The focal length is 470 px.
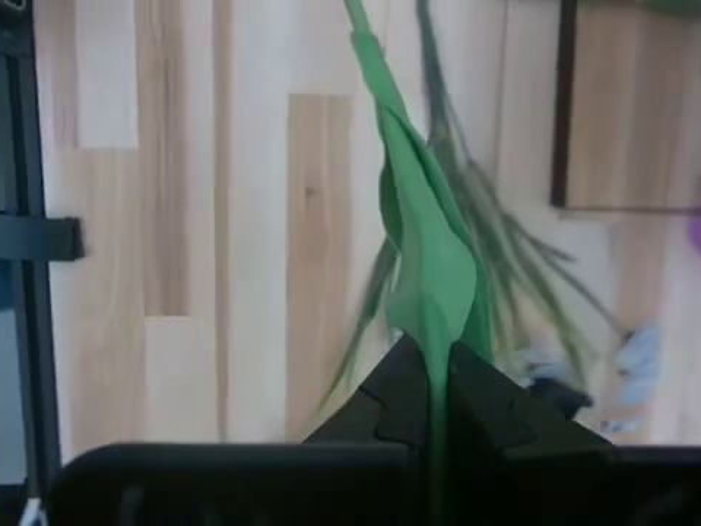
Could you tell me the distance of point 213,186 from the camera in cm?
29.3

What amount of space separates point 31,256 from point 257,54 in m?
0.176

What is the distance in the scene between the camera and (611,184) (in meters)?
0.305

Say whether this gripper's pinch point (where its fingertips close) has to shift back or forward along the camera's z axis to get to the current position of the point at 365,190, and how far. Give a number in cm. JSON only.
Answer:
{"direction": "forward", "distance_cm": 18.9}

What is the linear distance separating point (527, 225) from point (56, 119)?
0.294m

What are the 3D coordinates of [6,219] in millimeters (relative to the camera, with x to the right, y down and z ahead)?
(-195, -24, 279)

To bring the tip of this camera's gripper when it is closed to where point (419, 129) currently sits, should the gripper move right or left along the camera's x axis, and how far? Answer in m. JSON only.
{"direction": "right", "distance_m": 0.026}

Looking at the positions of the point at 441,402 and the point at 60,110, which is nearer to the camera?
the point at 441,402

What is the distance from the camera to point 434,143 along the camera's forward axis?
0.969 ft

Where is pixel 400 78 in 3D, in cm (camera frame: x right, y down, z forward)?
(3.1, -11.3, 28.9)

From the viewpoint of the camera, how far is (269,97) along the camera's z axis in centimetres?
28.7

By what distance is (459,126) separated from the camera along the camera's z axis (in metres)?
0.295

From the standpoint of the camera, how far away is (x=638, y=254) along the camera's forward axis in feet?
1.024

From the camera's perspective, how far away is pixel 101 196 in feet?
0.951

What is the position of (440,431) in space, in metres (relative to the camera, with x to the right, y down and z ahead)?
(0.016, 0.029, 0.082)

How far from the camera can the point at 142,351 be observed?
30.4 cm

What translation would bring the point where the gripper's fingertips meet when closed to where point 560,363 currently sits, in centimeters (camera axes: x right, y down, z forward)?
(12.8, 5.0, 21.0)

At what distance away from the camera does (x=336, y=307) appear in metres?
0.306

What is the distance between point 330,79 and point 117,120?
12.7 centimetres

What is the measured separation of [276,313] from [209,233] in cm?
6.5

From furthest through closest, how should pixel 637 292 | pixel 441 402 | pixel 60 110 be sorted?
pixel 637 292
pixel 60 110
pixel 441 402

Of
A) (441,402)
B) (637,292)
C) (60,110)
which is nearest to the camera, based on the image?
(441,402)

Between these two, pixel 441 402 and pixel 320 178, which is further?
pixel 320 178

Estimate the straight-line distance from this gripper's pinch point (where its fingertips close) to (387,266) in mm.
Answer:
197

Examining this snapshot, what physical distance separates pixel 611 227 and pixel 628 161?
0.045 meters

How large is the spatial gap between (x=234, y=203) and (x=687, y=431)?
1.182 feet
